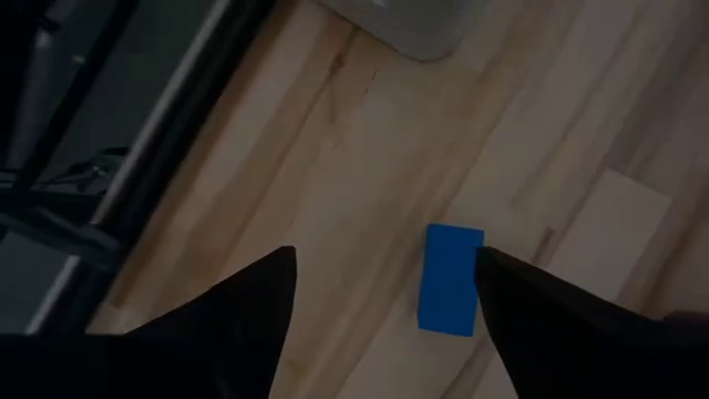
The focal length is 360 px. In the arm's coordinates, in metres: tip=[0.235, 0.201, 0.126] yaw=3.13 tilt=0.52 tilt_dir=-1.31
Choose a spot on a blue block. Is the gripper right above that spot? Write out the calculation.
Blue block: at (451, 277)
Going straight down, the gripper lands at: (404, 261)
Gap right in the picture ~ 0.027 m
Gap up in the picture ~ -0.009 m
Picture right, in the arm's axes = (cos(yaw), sin(yaw)) = (cos(3.13), sin(3.13)) = (-1.000, 0.012)
Picture up, in the arm's axes = (-sin(yaw), cos(yaw)) = (-0.012, -1.000)
Move = gap right * picture right + gap up * picture up = 0.027 * (-1.000, 0.012) + (-0.009) * (-0.012, -1.000) = (-0.027, 0.009) m
New position = tip + move = (0.235, 0.201) + (-0.027, 0.009) = (0.208, 0.210) m
Distance to move = sqrt((-0.027)**2 + 0.009**2) = 0.028 m
Lined up (within 0.02 m)? 0.028 >= 0.02, so no
